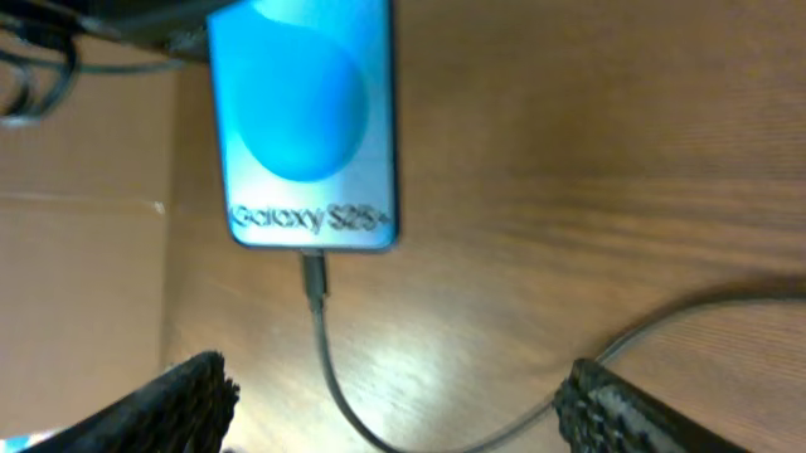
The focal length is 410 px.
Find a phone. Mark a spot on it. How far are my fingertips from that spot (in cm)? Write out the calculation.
Where the fingertips would meet: pixel (398, 375), depth ≈ 9.5 cm
Phone: pixel (300, 50), depth ≈ 15.0 cm
Forward = object depth - fingertip depth = 15.0 - 9.5 = 5.5 cm
Right of the fingertips ≈ -3.6 cm
Down from the fingertips ≈ -9.9 cm
Total distance = sqrt(forward^2 + right^2 + down^2) = sqrt(5.5^2 + (-3.6)^2 + (-9.9)^2) = 11.9 cm
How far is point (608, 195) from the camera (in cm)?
21.1
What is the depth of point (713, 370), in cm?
17.6
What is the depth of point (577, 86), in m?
0.23
